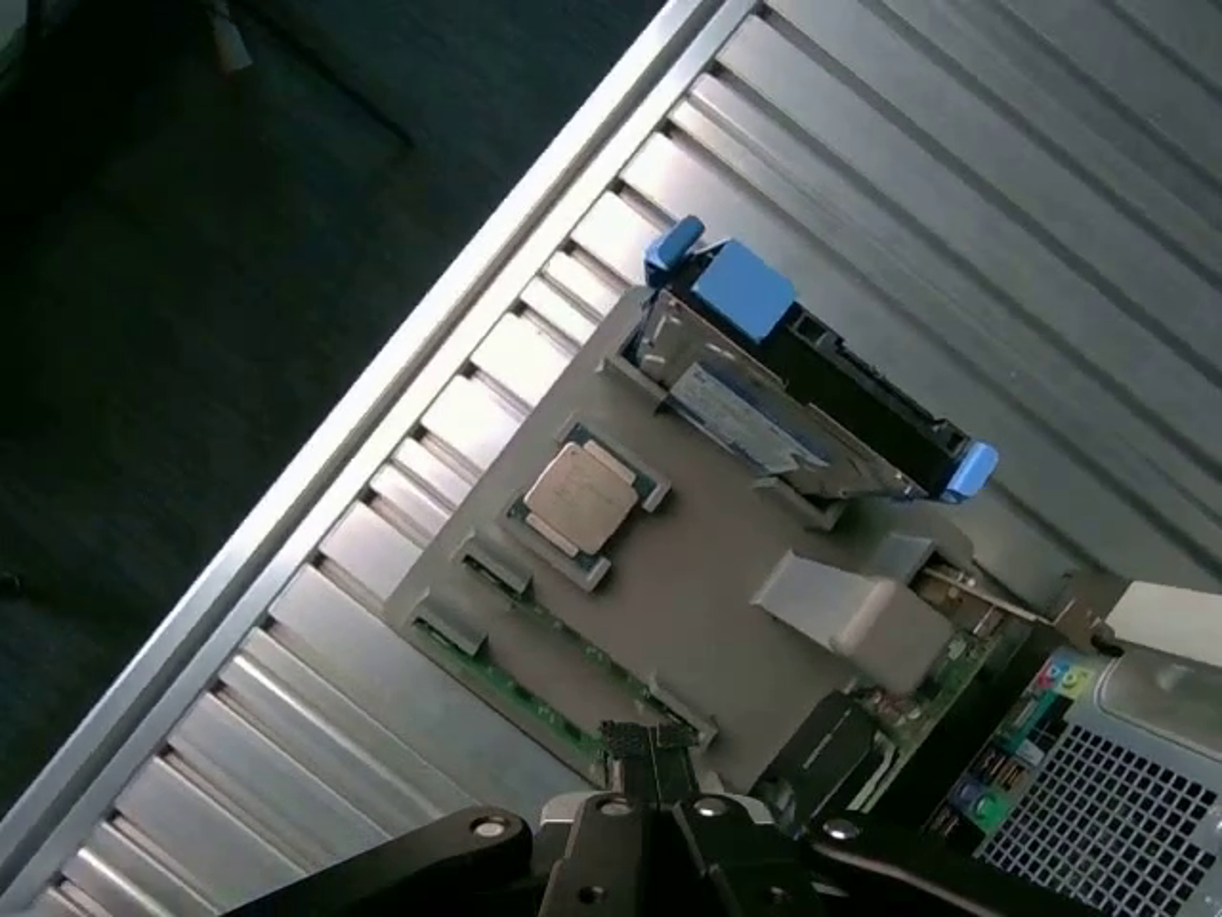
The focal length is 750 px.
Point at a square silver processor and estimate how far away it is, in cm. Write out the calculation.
Pixel: (583, 495)
Edges: (550, 539), (613, 458)
Size in pixels = √((613 − 550)² + (539 − 458)²) = 103 px
True size ≈ 4.8 cm
Distance from the camera = focal length × true size / size in pixels = 750 × 4.8 / 103 = 35.0 cm
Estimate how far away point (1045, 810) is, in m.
0.305
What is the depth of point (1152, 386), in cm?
39.0
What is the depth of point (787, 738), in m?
0.362
